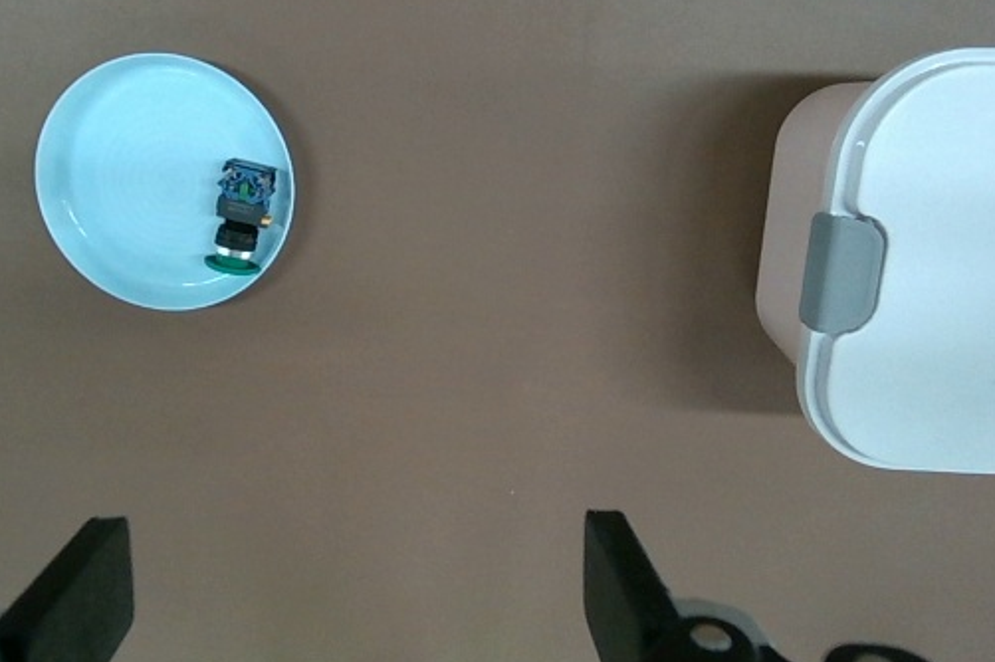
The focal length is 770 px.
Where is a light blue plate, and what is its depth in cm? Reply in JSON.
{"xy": [137, 139], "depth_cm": 55.0}
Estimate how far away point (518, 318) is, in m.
0.580
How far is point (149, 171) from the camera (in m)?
0.555
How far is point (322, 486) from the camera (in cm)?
61.7
